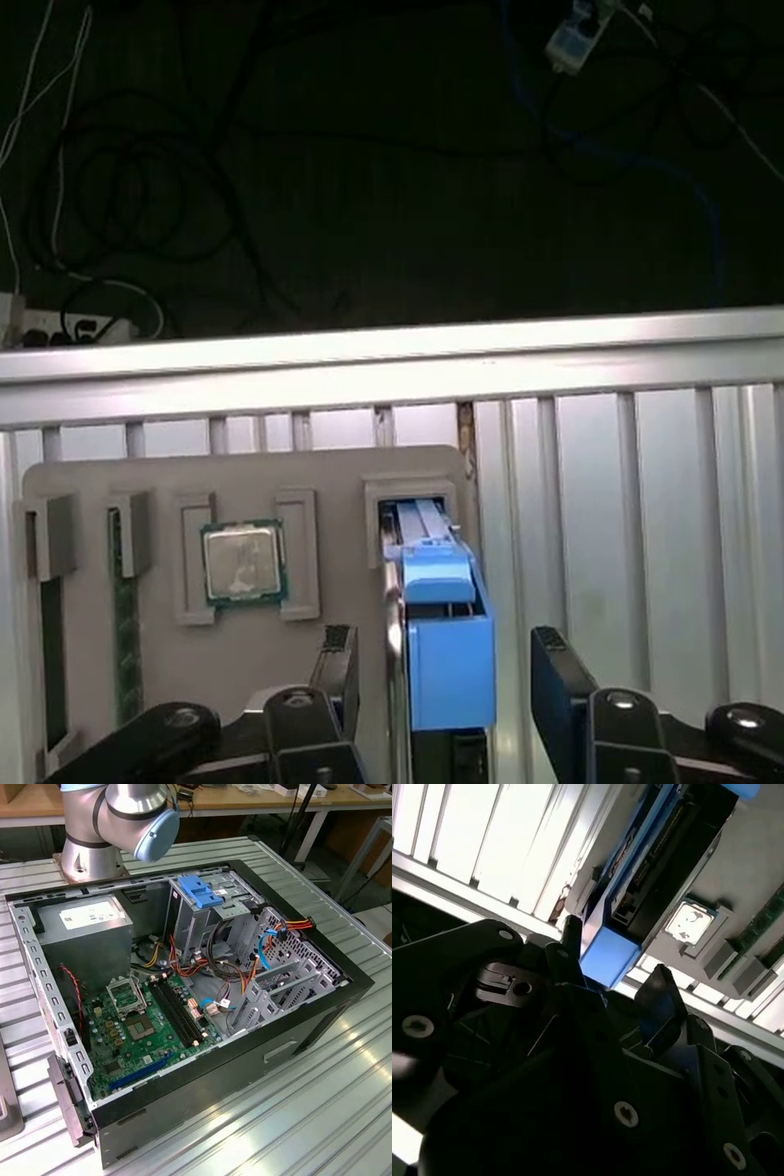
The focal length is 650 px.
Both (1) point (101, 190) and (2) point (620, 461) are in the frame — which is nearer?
(2) point (620, 461)

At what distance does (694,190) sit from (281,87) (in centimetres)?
75.9

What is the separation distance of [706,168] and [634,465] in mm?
1046

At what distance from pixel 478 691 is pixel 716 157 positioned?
1.252 meters

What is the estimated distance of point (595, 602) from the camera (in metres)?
0.313

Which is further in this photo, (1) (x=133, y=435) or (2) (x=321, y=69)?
(2) (x=321, y=69)

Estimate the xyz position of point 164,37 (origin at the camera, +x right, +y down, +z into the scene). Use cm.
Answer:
(-40.0, -62.2, 114.2)

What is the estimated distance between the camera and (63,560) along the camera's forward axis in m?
0.288

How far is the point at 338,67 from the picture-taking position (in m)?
1.137

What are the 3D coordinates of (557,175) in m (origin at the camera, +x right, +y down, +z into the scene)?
(0.295, -0.385, 1.145)

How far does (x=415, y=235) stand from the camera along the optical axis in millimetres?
1138

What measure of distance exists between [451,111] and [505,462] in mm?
983

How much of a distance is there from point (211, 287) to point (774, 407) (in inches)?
38.62

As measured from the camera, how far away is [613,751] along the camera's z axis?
0.092m

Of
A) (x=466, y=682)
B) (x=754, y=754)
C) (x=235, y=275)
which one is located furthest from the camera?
(x=235, y=275)

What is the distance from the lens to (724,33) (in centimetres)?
115.1

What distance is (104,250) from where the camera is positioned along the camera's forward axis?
113.9 centimetres

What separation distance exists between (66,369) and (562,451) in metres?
0.242

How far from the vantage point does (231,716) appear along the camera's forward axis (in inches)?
11.89

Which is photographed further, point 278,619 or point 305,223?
point 305,223

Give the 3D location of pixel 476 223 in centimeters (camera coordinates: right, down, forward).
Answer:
(14.9, -29.8, 114.0)

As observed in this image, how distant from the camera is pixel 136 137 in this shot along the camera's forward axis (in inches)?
44.98

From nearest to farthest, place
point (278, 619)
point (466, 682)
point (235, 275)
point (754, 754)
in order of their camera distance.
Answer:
point (754, 754) < point (466, 682) < point (278, 619) < point (235, 275)
